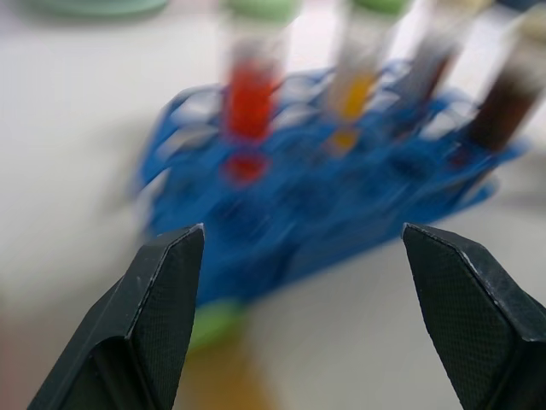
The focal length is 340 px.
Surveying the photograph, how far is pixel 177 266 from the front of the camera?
0.079m

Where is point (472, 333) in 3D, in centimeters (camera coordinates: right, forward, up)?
(4.1, 6.9, -2.6)

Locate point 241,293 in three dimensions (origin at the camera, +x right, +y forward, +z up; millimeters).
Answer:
(-17, 172, -44)

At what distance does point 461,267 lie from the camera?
2.82 inches

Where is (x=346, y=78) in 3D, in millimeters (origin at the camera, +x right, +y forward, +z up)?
(43, 198, 76)

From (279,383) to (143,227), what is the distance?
116 mm

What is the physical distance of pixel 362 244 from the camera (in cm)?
20.1

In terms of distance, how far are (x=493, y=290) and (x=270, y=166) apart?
0.136 meters

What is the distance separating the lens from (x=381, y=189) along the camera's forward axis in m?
0.184

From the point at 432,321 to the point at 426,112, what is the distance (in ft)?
0.689

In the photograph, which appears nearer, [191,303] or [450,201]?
[191,303]

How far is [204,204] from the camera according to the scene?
161 millimetres

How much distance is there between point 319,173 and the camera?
0.617ft

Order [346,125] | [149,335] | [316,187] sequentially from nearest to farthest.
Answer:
[149,335] < [316,187] < [346,125]

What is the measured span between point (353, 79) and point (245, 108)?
0.233 feet

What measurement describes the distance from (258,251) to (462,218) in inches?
6.76

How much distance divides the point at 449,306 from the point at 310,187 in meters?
0.109

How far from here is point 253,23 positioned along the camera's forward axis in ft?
0.467

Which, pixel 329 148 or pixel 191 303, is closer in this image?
pixel 191 303

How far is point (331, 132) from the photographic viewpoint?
21.8cm

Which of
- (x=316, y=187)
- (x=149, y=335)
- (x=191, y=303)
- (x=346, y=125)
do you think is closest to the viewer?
(x=149, y=335)

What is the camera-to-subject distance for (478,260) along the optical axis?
0.072 meters

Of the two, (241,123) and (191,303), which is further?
(241,123)
